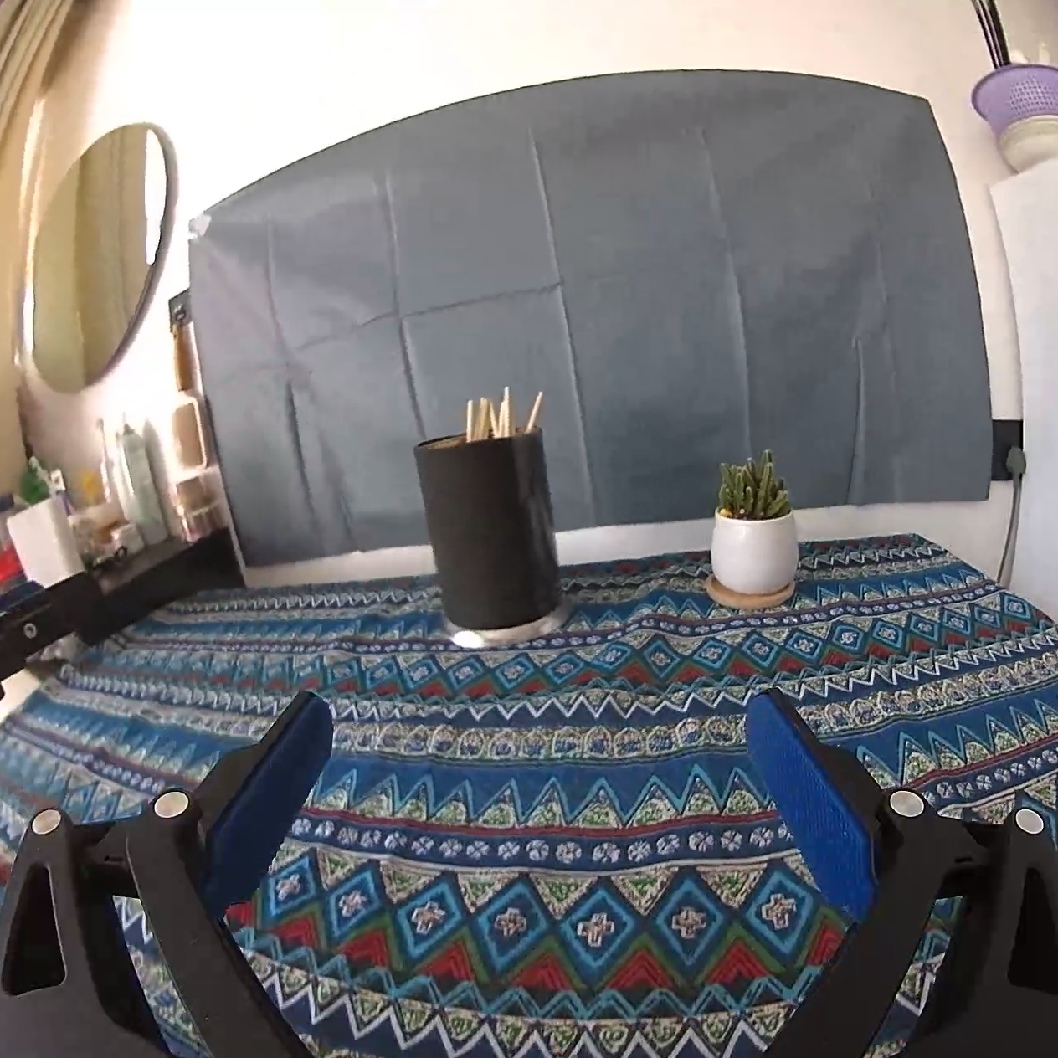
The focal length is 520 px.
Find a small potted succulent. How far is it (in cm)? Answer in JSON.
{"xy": [753, 547], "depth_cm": 39.1}
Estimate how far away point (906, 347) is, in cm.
49.5
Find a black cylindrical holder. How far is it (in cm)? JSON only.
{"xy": [489, 502], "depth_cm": 39.0}
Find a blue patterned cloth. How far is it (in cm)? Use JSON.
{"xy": [540, 853], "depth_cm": 20.8}
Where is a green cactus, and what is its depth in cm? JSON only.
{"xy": [749, 487], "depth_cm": 40.1}
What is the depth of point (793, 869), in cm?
16.9
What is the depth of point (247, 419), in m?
0.694
